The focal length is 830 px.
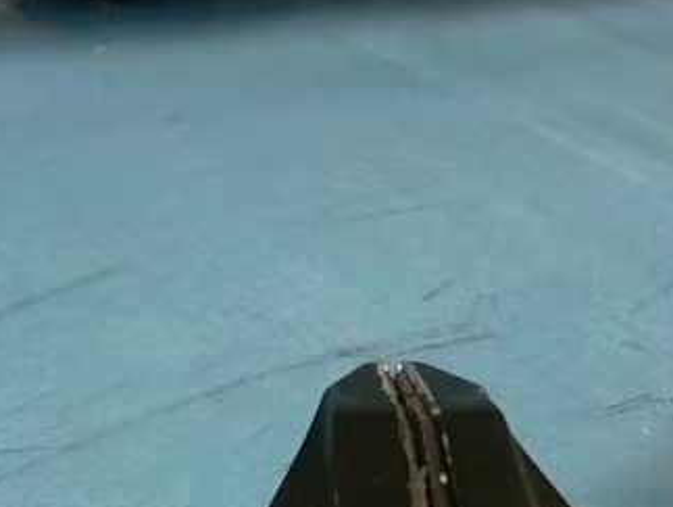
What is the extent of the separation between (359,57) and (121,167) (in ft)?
0.568

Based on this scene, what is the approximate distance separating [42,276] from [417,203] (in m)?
0.129

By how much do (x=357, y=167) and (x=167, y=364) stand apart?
0.434 feet

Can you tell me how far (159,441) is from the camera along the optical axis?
0.175 metres

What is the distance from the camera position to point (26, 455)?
167mm

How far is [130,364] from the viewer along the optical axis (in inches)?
7.73

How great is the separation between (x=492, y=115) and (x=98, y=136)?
0.171 metres

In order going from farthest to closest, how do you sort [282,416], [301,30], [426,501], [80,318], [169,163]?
[301,30] → [169,163] → [80,318] → [282,416] → [426,501]

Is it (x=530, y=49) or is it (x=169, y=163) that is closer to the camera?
(x=169, y=163)

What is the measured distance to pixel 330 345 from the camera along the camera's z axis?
0.696 feet

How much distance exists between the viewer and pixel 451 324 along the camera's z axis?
0.226 metres

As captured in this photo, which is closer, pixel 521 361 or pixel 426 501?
pixel 426 501

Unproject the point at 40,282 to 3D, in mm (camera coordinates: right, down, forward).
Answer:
(-80, 8, 221)

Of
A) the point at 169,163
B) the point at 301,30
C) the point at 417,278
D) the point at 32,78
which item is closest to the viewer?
the point at 417,278

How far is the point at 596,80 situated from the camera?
0.437 m

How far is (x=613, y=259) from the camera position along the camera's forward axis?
0.270 metres

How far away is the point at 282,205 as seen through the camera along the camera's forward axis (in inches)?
10.84

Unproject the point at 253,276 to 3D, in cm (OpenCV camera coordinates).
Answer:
(-2.4, 0.7, 23.6)

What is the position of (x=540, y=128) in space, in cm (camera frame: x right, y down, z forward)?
(8.9, -5.4, 36.5)

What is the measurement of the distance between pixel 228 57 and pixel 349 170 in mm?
123

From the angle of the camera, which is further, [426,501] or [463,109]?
[463,109]

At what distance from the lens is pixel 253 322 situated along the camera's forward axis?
0.216 m

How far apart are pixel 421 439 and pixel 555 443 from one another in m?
0.121
